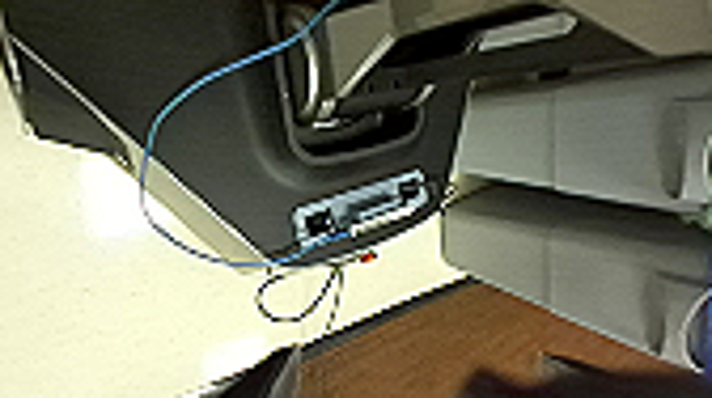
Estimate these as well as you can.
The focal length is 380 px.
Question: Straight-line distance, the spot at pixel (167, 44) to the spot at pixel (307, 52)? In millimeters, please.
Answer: I'd say 145 mm.

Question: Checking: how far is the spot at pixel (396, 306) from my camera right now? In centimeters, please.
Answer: The spot at pixel (396, 306) sits about 109.6 cm away.

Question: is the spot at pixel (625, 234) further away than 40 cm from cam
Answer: Yes.

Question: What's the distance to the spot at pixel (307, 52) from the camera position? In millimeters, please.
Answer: Depth: 379 mm.

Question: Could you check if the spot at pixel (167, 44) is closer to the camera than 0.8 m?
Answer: Yes.

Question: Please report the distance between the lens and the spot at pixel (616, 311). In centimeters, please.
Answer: Its depth is about 76.7 cm.

